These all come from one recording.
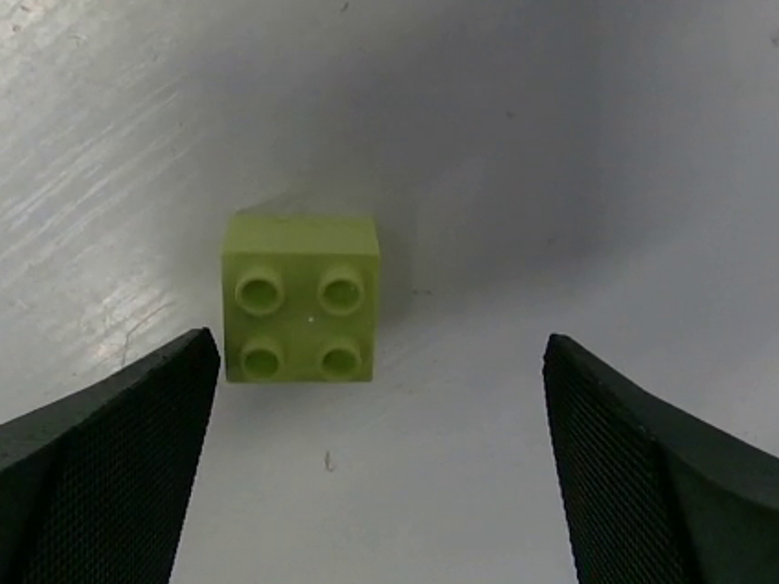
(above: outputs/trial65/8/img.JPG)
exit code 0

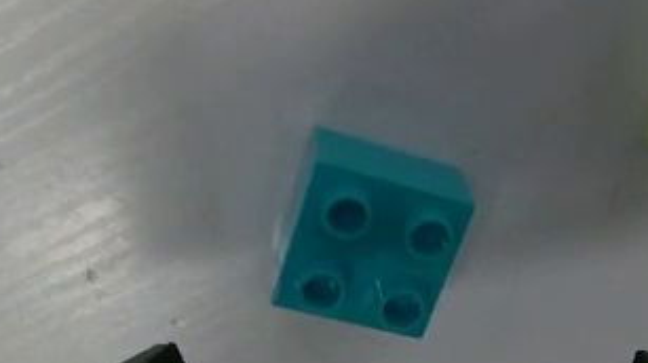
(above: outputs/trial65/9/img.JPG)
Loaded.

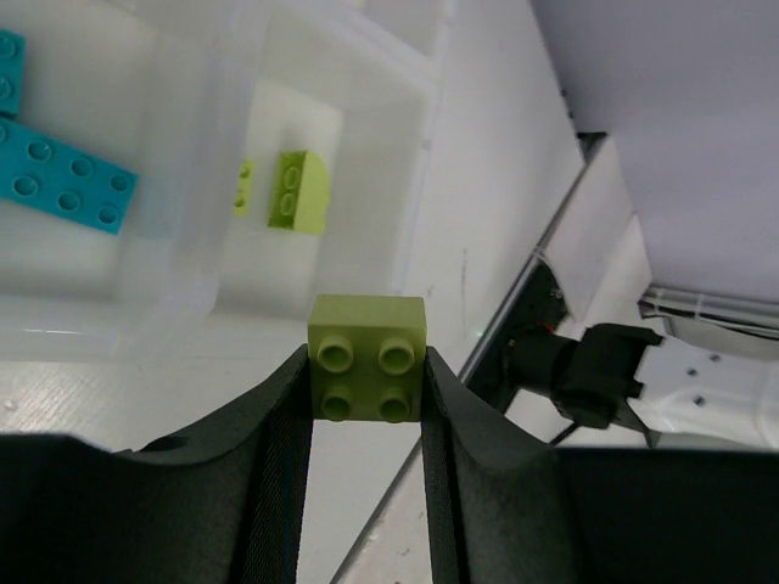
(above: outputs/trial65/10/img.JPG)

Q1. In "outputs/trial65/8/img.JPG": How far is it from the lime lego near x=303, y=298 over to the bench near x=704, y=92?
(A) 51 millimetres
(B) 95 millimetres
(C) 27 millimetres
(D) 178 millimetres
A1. B

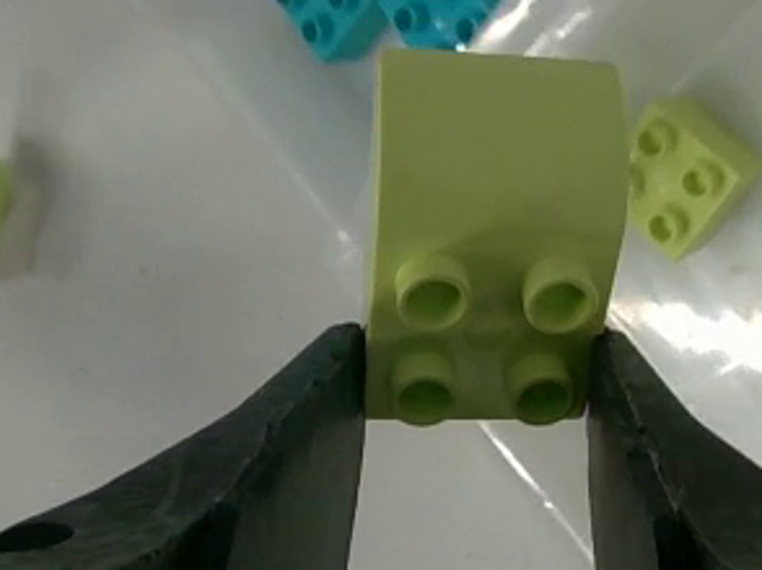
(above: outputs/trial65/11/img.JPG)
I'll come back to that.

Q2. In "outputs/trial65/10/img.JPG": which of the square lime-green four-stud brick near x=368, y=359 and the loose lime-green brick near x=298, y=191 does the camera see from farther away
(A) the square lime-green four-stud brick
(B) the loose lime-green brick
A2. B

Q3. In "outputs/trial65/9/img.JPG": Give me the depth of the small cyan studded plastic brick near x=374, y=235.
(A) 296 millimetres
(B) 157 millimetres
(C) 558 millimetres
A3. B

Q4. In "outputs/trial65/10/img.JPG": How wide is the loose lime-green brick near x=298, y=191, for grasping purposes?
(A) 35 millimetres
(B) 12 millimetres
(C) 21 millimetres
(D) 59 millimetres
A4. A

